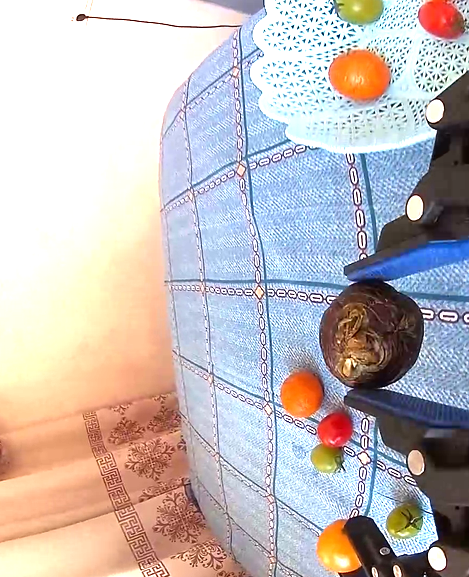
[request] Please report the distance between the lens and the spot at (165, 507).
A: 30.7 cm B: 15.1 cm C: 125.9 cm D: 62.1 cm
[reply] D: 62.1 cm
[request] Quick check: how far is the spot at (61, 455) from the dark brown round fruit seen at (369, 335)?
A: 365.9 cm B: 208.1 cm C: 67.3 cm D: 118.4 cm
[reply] D: 118.4 cm
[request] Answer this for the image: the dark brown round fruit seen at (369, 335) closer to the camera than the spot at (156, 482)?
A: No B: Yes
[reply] B: Yes
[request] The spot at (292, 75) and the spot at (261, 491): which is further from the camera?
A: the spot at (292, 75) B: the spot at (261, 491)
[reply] B: the spot at (261, 491)
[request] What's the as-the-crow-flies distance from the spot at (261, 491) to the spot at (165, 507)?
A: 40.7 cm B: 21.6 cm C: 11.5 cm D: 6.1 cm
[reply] A: 40.7 cm
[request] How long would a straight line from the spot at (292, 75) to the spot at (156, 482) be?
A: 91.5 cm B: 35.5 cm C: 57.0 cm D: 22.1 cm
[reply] A: 91.5 cm
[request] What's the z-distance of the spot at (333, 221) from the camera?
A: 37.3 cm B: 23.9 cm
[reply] B: 23.9 cm
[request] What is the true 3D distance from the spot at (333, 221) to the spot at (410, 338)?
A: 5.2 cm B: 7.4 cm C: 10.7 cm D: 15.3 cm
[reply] D: 15.3 cm
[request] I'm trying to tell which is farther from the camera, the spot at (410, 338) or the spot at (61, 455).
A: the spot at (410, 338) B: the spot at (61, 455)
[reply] B: the spot at (61, 455)
